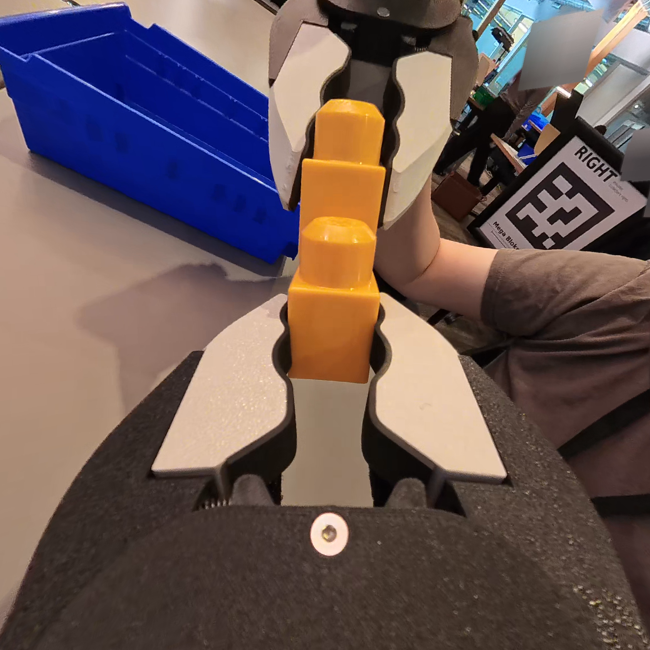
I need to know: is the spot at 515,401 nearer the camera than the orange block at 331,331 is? no
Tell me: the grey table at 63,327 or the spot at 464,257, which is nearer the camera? It's the grey table at 63,327.
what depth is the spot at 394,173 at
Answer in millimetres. The spot at 394,173 sits about 122 mm away.
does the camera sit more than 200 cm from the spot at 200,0 no
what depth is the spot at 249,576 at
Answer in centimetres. The spot at 249,576 sits about 4.6 cm away.
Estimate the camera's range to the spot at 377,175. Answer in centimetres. The camera is 10.6 cm from the spot at 377,175.
